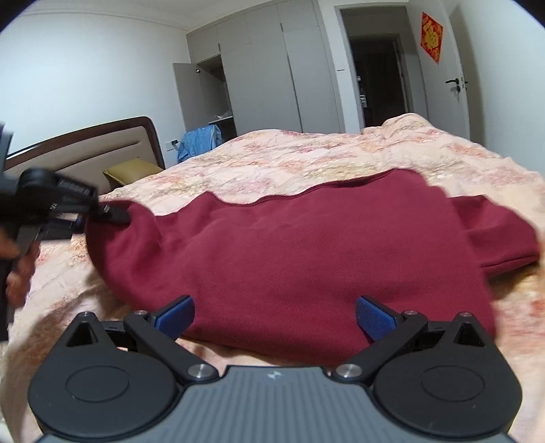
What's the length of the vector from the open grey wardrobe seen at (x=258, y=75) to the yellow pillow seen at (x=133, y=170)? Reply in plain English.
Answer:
~1.87 m
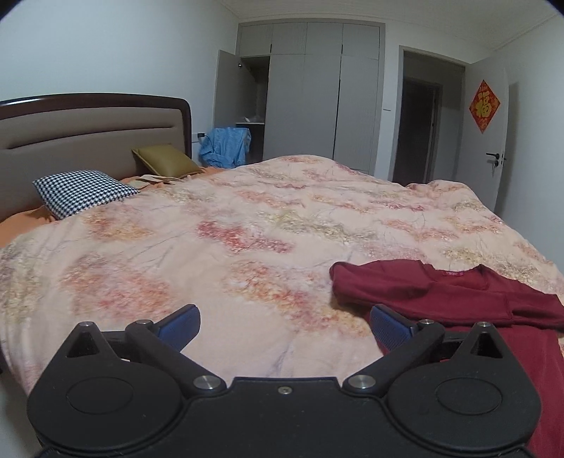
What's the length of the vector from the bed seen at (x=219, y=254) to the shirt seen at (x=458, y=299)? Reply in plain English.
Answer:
~0.48 m
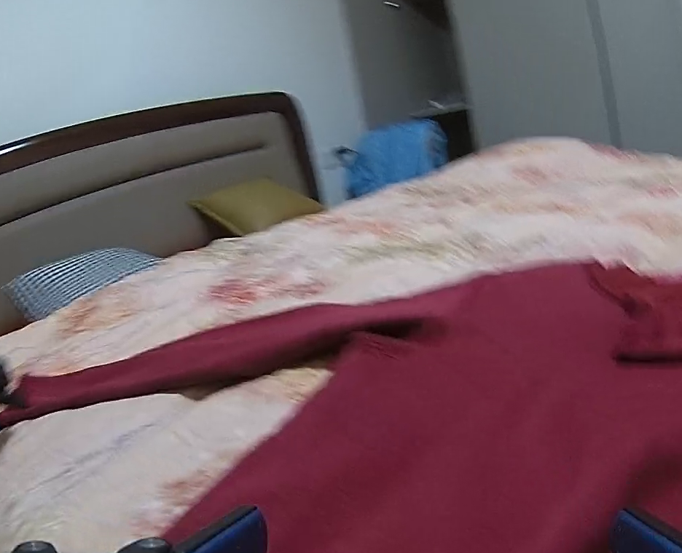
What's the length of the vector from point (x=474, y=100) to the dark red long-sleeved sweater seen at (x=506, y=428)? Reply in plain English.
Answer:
~3.06 m
